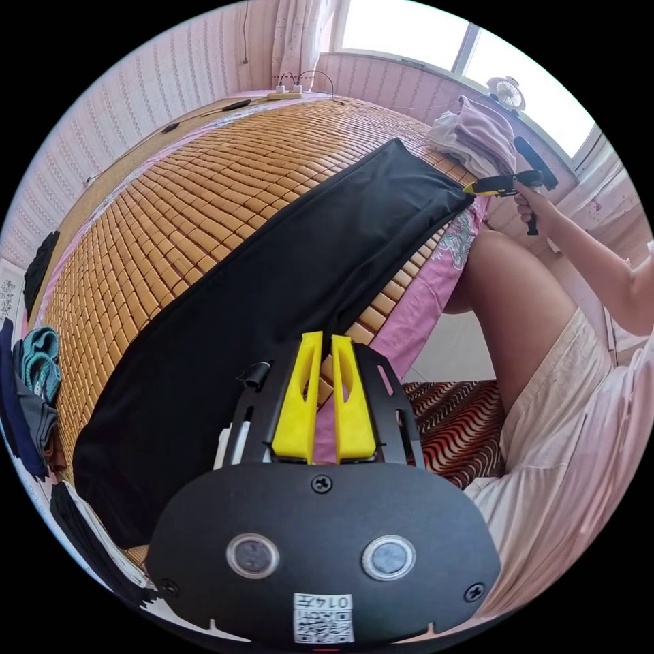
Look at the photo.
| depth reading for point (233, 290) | 21 centimeters. |
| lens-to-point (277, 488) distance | 4 centimeters. |
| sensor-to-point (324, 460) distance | 20 centimeters. |
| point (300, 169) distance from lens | 30 centimeters. |
